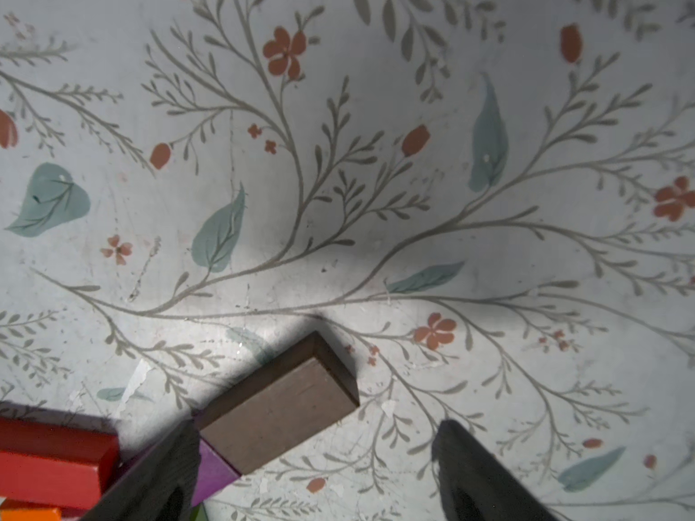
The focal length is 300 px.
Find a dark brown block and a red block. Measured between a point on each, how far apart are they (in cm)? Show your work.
Dark brown block: pixel (300, 391), depth ≈ 11.4 cm
Red block: pixel (25, 461), depth ≈ 12.7 cm
Offset across the image ≈ 12.1 cm
Depth offset = 12.7 - 11.4 = 1.3 cm
Total distance = √(offset across the image² + depth offset²) = √(12.1² + 1.3²) = 12.2 cm
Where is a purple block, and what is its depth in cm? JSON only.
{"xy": [216, 474], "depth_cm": 12.9}
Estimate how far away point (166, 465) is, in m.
0.076
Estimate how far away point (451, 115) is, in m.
0.097
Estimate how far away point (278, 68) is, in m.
0.093
